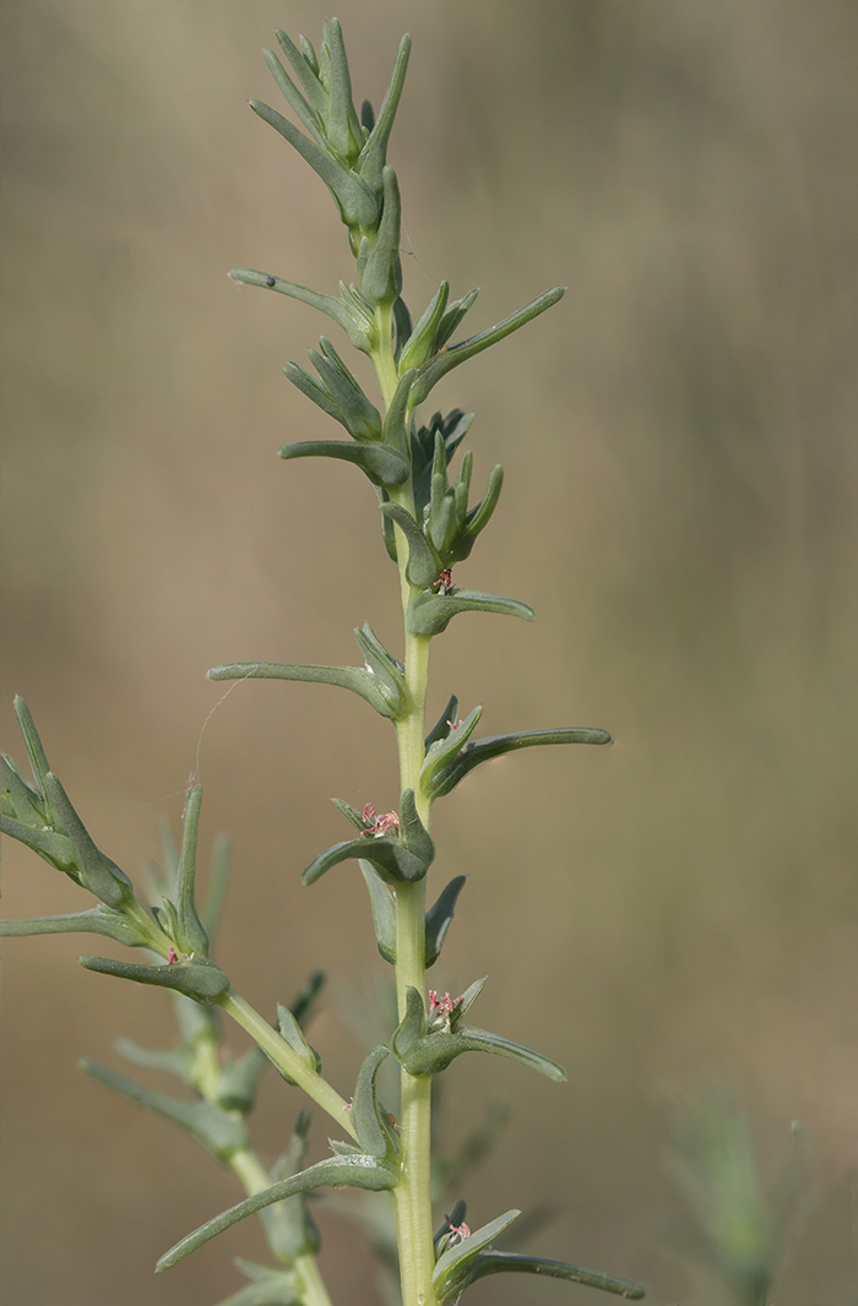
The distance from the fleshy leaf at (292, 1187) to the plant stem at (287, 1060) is 9 millimeters.
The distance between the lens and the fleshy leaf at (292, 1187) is 72 millimeters.
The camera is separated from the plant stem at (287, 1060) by 79 millimeters.
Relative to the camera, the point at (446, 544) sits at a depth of 79 millimeters.
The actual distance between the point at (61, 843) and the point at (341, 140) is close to 49 millimeters.
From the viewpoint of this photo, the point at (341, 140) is 83 millimeters away.
